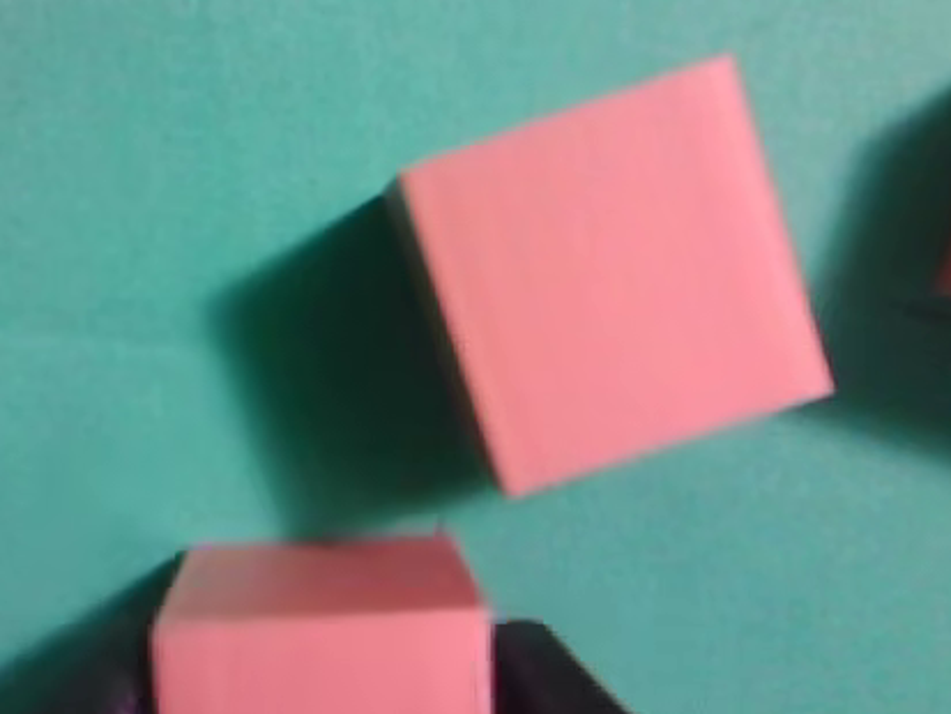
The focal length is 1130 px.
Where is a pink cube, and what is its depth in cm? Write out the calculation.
Location: (611, 266)
Endpoints: (448, 334), (782, 222)
Size in the image = √((782 - 448)² + (334 - 222)²) = 352 px
Real size ≈ 3.0 cm
Distance from the camera = focal length × real size / size in the image = 1130 × 3.0 / 352 = 9.6 cm
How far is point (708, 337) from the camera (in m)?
0.099
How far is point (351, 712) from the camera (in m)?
0.099
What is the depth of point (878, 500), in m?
0.131
